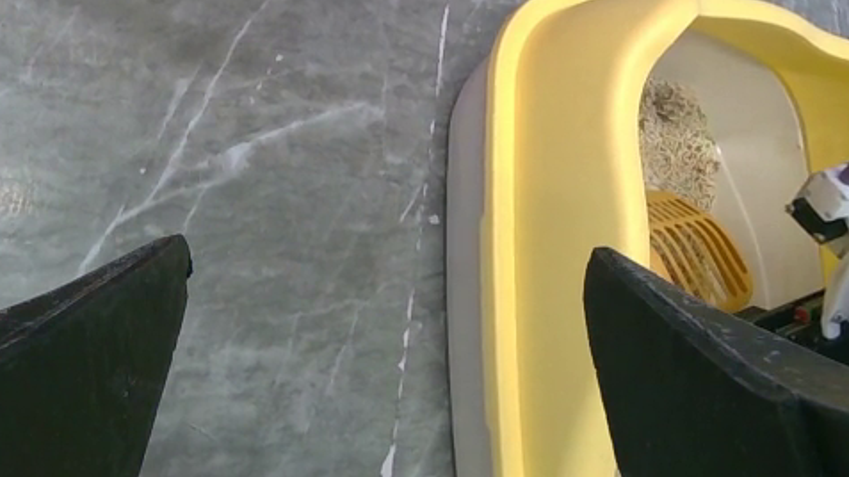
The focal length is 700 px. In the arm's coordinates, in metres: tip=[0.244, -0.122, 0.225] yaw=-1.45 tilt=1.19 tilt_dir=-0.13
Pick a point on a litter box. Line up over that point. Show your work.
Litter box: pixel (543, 171)
Where the gripper would land: (154, 300)
Error right in the picture ≈ 0.145 m
Error up in the picture ≈ 0.061 m
Picture right, in the arm's axes = (cos(yaw), sin(yaw)) = (cos(-1.45), sin(-1.45)) = (0.121, -0.993)
Picture up, in the arm's axes = (-sin(yaw), cos(yaw)) = (0.993, 0.121)
Move = error right × picture right + error up × picture up = 0.145 × (0.121, -0.993) + 0.061 × (0.993, 0.121) = (0.078, -0.137) m
Goal = tip + move = (0.244, -0.122) + (0.078, -0.137) = (0.322, -0.259) m
Length of the move = √(0.078² + (-0.137)²) = 0.158 m
Lined up already (within 0.02 m)? 0.158 ≥ 0.02, so no
